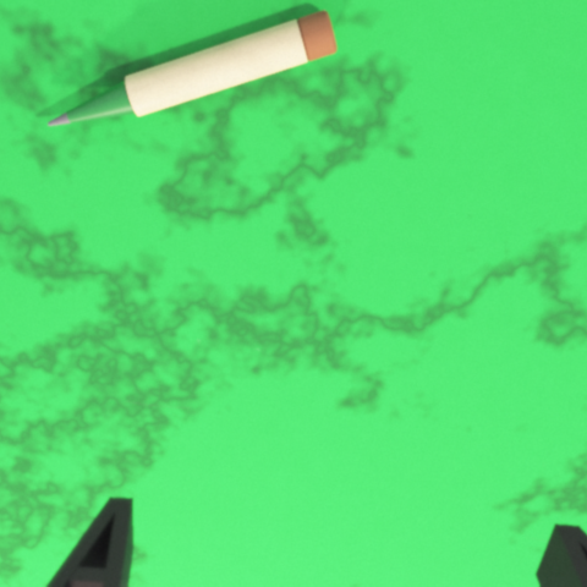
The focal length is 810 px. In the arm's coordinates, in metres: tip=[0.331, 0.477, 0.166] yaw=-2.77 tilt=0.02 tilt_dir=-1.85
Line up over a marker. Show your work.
Marker: pixel (212, 70)
Spot straight below the gripper: (267, 78)
Gap right in the image ≈ -0.023 m
Gap up in the image ≈ 0.007 m
Image right, in the arm's axes = (cos(yaw), sin(yaw)) = (cos(-2.77), sin(-2.77)) = (-0.932, -0.363)
Image up, in the arm's axes = (-sin(yaw), cos(yaw)) = (0.363, -0.932)
Move = gap right * image right + gap up * image up = -0.023 * (-0.932, -0.363) + 0.007 * (0.363, -0.932) = (0.024, 0.002) m
Goal = tip + move = (0.331, 0.477) + (0.024, 0.002) = (0.355, 0.479) m
Distance to move = sqrt(0.024^2 + 0.002^2) = 0.024 m
Lined up before moving (within 0.02 m)? 0.024 >= 0.02, so no
